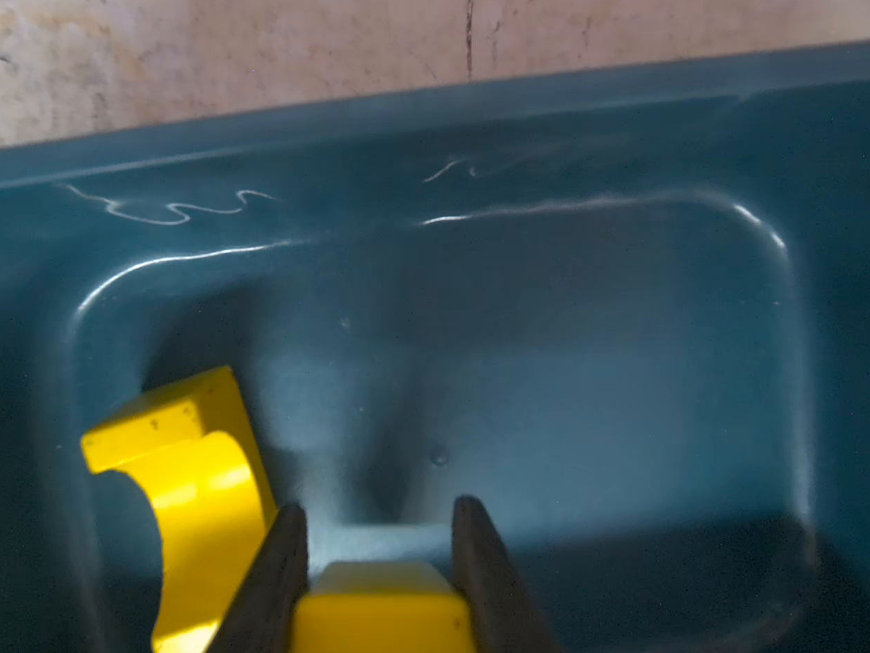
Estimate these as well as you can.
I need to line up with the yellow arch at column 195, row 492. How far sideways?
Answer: 4.5 cm left.
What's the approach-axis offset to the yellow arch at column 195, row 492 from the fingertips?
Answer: 1.7 cm or so.
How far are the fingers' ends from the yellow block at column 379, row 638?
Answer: 2.2 cm away.
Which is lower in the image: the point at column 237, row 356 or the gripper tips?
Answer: The gripper tips are lower in the image.
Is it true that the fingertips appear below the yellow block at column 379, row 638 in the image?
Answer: No.
